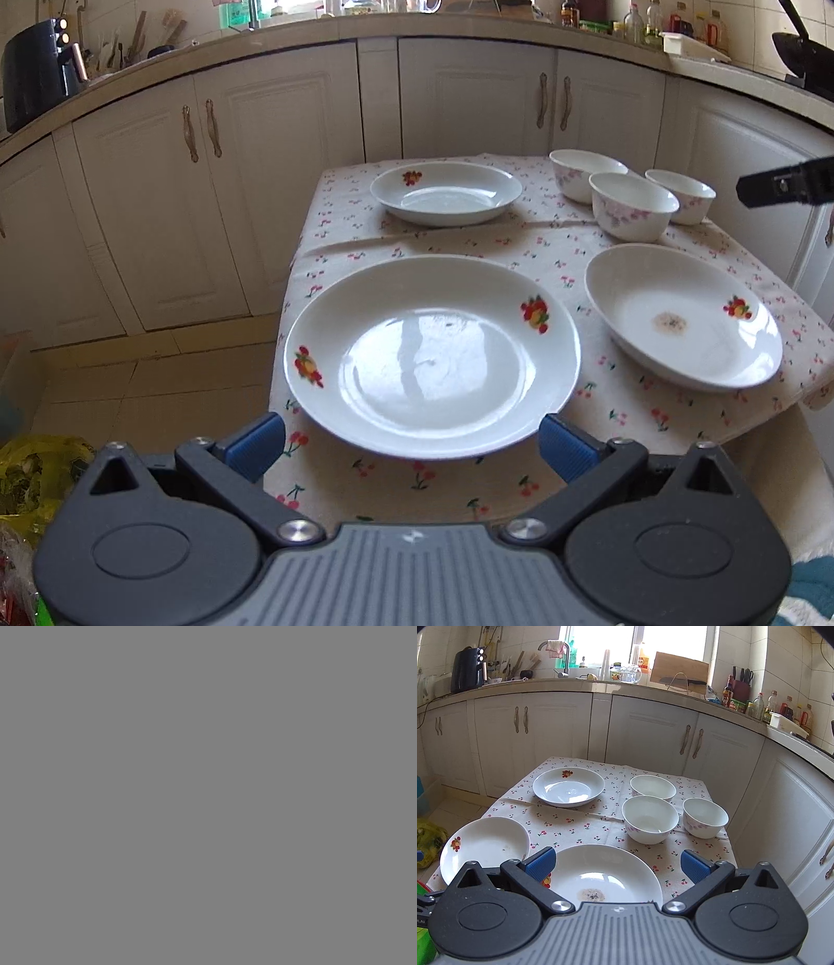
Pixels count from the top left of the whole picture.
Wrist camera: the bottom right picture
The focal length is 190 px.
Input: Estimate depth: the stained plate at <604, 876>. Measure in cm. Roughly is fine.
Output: around 28 cm
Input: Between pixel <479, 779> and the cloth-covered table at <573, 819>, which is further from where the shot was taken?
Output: pixel <479, 779>
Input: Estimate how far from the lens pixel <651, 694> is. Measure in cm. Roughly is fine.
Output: around 67 cm
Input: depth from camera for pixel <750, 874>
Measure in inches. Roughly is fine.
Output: around 3 in
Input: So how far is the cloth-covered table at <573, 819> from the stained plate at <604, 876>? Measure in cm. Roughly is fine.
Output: around 16 cm
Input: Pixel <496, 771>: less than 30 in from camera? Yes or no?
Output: no
